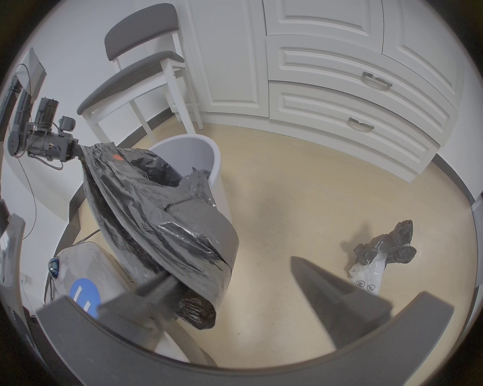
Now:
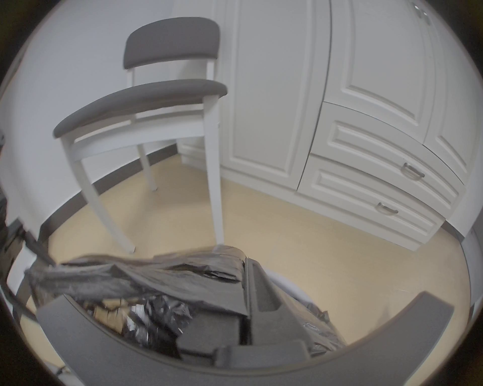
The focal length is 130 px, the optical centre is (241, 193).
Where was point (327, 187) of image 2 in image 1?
[293, 109]
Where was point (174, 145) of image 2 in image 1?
[168, 108]
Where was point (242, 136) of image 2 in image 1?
[215, 82]
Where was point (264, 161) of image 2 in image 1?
[236, 98]
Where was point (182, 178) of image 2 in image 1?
[177, 131]
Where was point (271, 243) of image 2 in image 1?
[244, 160]
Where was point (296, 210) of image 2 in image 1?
[272, 136]
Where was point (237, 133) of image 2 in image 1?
[211, 81]
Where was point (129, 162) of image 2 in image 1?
[135, 130]
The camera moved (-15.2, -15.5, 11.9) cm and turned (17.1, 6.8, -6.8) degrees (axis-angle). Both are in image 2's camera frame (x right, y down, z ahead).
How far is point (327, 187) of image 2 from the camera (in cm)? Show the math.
In image 1: (293, 109)
Lens distortion: too large to triangulate
Estimated depth ~ 46.8 cm
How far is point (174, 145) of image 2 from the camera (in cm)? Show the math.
In image 1: (168, 108)
Lens distortion: too large to triangulate
Estimated depth ~ 99.4 cm
